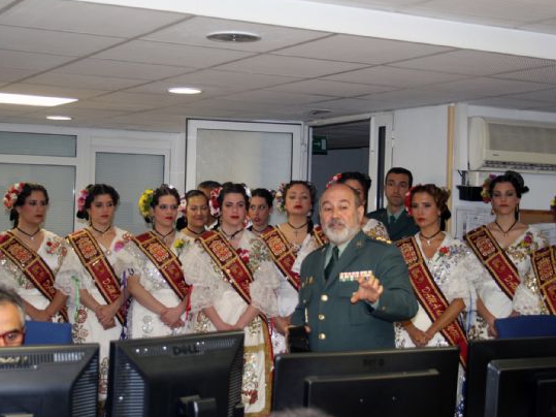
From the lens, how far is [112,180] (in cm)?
911

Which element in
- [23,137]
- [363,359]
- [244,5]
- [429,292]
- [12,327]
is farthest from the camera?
[23,137]

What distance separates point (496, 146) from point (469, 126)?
0.68 feet

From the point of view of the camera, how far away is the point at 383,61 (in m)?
4.01

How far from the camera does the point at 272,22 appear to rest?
3.19 metres

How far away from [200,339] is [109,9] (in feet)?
5.24

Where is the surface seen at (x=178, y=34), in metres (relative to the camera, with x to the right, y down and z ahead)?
(-0.39, -0.69, 3.51)

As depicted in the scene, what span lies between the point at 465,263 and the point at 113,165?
5386mm

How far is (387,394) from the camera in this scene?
69.1 inches

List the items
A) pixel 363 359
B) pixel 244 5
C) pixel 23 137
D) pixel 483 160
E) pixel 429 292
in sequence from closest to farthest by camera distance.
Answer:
1. pixel 363 359
2. pixel 244 5
3. pixel 429 292
4. pixel 483 160
5. pixel 23 137

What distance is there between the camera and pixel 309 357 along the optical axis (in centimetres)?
173

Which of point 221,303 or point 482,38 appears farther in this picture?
point 221,303

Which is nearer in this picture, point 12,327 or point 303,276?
point 12,327

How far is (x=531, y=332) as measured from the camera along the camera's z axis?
346 cm

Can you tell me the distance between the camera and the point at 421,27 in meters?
3.43

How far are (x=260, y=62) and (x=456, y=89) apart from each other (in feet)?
4.23

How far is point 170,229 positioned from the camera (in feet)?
16.4

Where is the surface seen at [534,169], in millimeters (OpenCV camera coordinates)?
(1652, -249, 5634)

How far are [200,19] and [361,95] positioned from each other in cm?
221

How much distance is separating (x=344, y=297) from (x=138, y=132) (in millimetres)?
6285

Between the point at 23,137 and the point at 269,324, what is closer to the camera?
the point at 269,324

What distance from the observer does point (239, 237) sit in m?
4.69

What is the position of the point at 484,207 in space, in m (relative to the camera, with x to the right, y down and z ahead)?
(1.33, 0.00, 5.65)
